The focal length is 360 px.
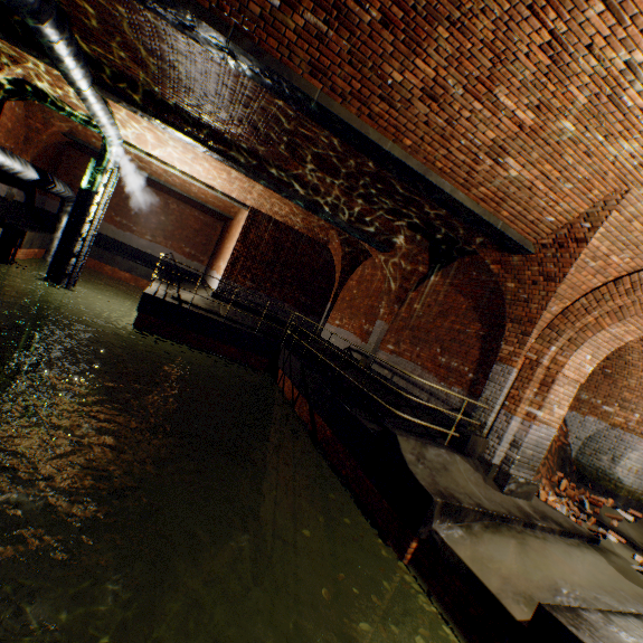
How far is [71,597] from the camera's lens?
667cm

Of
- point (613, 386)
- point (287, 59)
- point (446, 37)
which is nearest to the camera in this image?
point (446, 37)

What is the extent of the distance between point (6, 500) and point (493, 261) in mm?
12391

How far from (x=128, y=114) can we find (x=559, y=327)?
12.7 meters

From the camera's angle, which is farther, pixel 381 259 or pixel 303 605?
pixel 381 259

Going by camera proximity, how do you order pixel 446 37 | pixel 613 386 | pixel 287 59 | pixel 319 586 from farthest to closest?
1. pixel 613 386
2. pixel 319 586
3. pixel 287 59
4. pixel 446 37

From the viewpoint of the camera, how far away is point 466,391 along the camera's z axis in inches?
326

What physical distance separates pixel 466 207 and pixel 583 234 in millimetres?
1807

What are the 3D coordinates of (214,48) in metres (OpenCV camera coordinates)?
(-1.41, -3.56, 4.74)

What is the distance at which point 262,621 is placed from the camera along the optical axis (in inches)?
280

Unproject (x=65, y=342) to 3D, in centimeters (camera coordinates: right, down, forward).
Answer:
(-1315, 111, 1786)

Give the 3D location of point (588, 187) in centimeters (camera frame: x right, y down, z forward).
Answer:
(362, -181, 505)

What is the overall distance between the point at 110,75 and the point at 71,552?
1047cm

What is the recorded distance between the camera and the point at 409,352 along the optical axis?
34.5 ft

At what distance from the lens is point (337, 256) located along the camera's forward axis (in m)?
15.5

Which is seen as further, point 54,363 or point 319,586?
point 54,363

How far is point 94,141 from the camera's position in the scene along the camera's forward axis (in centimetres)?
1579

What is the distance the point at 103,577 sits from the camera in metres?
7.32

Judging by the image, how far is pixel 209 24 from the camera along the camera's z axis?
4328mm

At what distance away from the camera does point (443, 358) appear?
9.30 meters

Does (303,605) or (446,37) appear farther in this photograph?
(303,605)

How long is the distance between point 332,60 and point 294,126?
2.68 meters

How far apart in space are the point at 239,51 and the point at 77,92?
6.03m
